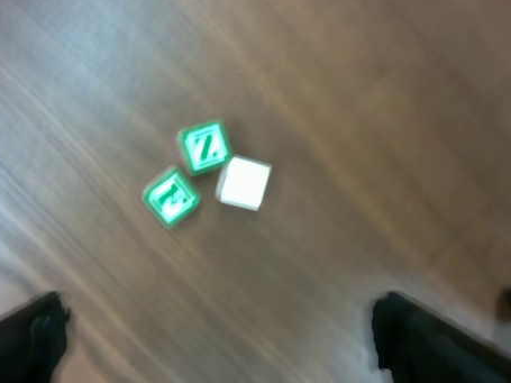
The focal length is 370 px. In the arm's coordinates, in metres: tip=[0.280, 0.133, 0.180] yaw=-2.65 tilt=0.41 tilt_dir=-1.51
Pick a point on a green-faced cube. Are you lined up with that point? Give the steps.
Green-faced cube: at (171, 197)
Spot straight below the gripper: (182, 212)
Gap right in the image ≈ -0.007 m
Gap up in the image ≈ 0.010 m
Image right, in the arm's axes = (cos(yaw), sin(yaw)) = (cos(-2.65), sin(-2.65)) = (-0.882, -0.472)
Image up, in the arm's axes = (-sin(yaw), cos(yaw)) = (0.472, -0.882)
Move = gap right * image right + gap up * image up = -0.007 * (-0.882, -0.472) + 0.010 * (0.472, -0.882) = (0.011, -0.006) m
Goal = tip + move = (0.280, 0.133) + (0.011, -0.006) = (0.291, 0.127) m
Length of the move = sqrt(0.011^2 + (-0.006)^2) = 0.013 m
Lined up (within 0.02 m)? 0.013 < 0.02, so yes
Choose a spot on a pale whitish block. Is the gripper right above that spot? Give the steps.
Pale whitish block: at (245, 173)
Spot straight below the gripper: (182, 212)
Gap right in the image ≈ 0.045 m
Gap up in the image ≈ 0.027 m
Image right, in the arm's axes = (cos(yaw), sin(yaw)) = (cos(-2.65), sin(-2.65)) = (-0.882, -0.472)
Image up, in the arm's axes = (-sin(yaw), cos(yaw)) = (0.472, -0.882)
Move = gap right * image right + gap up * image up = 0.045 * (-0.882, -0.472) + 0.027 * (0.472, -0.882) = (-0.027, -0.045) m
Goal = tip + move = (0.280, 0.133) + (-0.027, -0.045) = (0.253, 0.088) m
Length of the move = sqrt((-0.027)^2 + (-0.045)^2) = 0.052 m
Lined up (within 0.02 m)? 0.052 >= 0.02, so no
